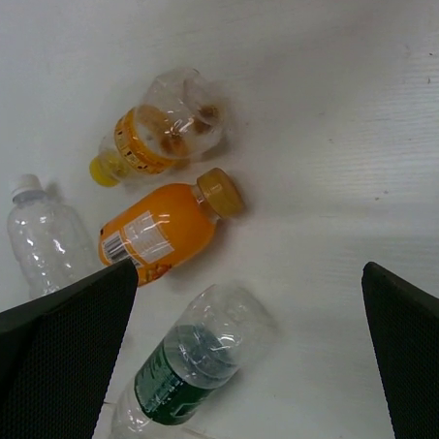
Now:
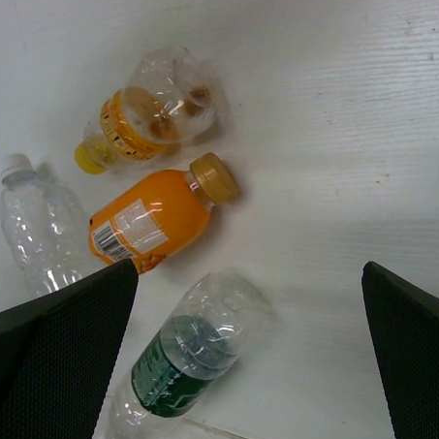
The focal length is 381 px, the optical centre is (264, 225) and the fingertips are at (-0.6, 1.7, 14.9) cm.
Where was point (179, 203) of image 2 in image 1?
[186, 215]
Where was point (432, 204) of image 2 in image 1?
[430, 221]
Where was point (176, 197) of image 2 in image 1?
[183, 209]
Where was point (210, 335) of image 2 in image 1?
[211, 344]
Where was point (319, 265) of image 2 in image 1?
[321, 278]
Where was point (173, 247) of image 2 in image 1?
[179, 258]
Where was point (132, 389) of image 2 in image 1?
[134, 395]
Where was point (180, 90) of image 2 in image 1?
[189, 109]
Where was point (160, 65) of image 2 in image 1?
[171, 85]
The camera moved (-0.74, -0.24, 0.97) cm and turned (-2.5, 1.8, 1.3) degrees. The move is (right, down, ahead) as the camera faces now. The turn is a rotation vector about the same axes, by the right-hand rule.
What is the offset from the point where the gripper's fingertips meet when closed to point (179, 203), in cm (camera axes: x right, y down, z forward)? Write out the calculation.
In image 1: (186, 215)
Lens distortion: small
Corrected for the turn = (186, 215) rotated by (2.5, -1.8, -1.3) degrees = (173, 200)
Disparity in x = 173 − 179 = -6 px, too small to triangulate
Depth ≈ 28.5 cm
Right of the camera = (x − centre x) × depth ÷ focal length = (179 − 264) × 28.5 ÷ 381 = -6.4 cm
Down from the camera = (y − centre y) × depth ÷ focal length = (203 − 225) × 28.5 ÷ 381 = -1.6 cm
Offset = (right, down, depth) − fingertips = (-6.4, -1.6, 28.5) − (-0.6, 1.7, 14.9) = (-5.8, -3.3, 13.6) cm
Between the fingers? no
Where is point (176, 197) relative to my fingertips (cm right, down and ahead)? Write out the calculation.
In image 1: (183, 209)
Lens distortion: small
Corrected for the turn = (183, 209) rotated by (2.5, -1.8, -1.3) degrees = (170, 194)
Disparity in x = 170 − 176 = -6 px, too small to triangulate
Depth ≈ 28.5 cm
Right of the camera = (x − centre x) × depth ÷ focal length = (176 − 264) × 28.5 ÷ 381 = -6.6 cm
Down from the camera = (y − centre y) × depth ÷ focal length = (197 − 225) × 28.5 ÷ 381 = -2.1 cm
Offset = (right, down, depth) − fingertips = (-6.6, -2.1, 28.5) − (-0.6, 1.7, 14.9) = (-6.0, -3.8, 13.6) cm
Between the fingers? no
